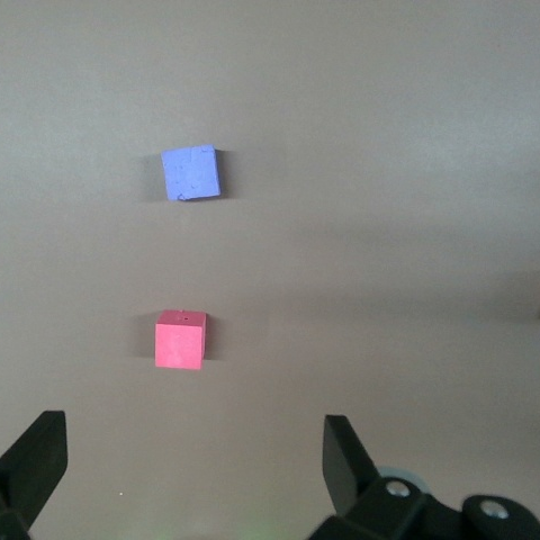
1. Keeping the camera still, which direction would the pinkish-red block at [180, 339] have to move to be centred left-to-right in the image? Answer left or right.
right
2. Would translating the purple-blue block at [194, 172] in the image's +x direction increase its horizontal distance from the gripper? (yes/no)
no
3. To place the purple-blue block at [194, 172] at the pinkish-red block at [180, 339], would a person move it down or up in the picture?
down
